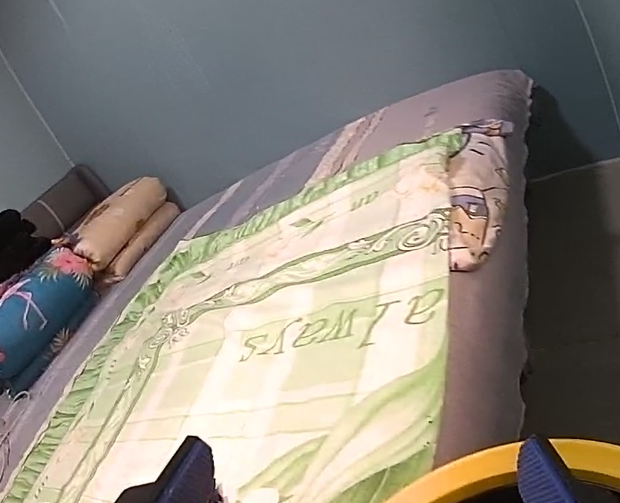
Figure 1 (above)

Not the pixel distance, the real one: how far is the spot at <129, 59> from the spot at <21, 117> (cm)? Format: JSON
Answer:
{"estimate_cm": 100}
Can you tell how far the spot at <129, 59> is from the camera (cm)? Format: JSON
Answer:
{"estimate_cm": 203}
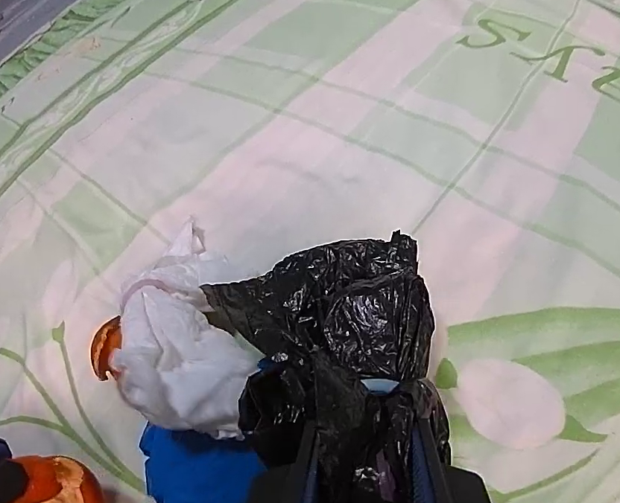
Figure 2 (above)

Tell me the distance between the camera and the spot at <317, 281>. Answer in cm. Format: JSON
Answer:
{"estimate_cm": 17}
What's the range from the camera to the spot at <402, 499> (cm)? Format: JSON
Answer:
{"estimate_cm": 10}
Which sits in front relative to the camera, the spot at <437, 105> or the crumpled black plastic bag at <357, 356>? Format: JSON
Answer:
{"estimate": "crumpled black plastic bag at <357, 356>"}
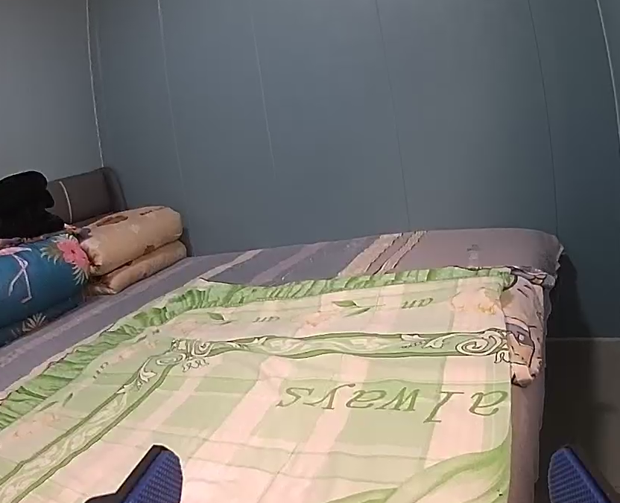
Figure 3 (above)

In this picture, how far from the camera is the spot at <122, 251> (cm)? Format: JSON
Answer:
{"estimate_cm": 198}
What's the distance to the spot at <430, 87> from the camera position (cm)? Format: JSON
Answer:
{"estimate_cm": 168}
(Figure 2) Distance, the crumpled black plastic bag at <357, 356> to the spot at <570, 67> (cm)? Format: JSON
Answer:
{"estimate_cm": 30}
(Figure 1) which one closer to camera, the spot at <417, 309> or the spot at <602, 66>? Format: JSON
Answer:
{"estimate": "spot at <417, 309>"}
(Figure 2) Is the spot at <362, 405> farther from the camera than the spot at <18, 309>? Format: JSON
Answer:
{"estimate": false}
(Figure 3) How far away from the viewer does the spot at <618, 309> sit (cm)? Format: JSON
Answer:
{"estimate_cm": 150}
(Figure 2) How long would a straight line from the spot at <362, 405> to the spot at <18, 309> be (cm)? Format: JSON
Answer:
{"estimate_cm": 28}
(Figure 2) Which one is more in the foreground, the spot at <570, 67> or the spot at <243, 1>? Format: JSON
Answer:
{"estimate": "spot at <570, 67>"}
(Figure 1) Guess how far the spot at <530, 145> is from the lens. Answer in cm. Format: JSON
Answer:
{"estimate_cm": 155}
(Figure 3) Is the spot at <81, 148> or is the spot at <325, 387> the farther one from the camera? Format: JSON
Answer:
{"estimate": "spot at <81, 148>"}
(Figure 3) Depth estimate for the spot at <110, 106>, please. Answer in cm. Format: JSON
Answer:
{"estimate_cm": 257}
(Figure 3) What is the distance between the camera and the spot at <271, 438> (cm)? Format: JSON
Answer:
{"estimate_cm": 59}
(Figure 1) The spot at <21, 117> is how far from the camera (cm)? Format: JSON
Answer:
{"estimate_cm": 241}
